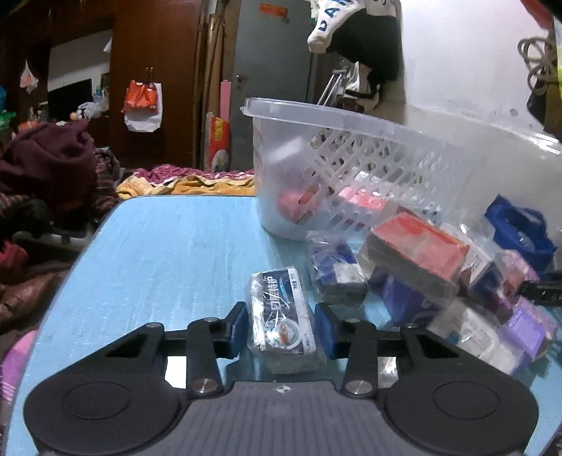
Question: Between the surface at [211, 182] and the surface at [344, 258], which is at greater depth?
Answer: the surface at [211, 182]

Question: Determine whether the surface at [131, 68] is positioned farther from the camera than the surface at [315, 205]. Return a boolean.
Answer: true

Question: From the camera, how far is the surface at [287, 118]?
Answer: 7.1 in

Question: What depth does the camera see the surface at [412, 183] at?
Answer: 9.4 in

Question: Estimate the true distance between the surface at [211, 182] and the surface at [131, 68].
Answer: 64.3 in

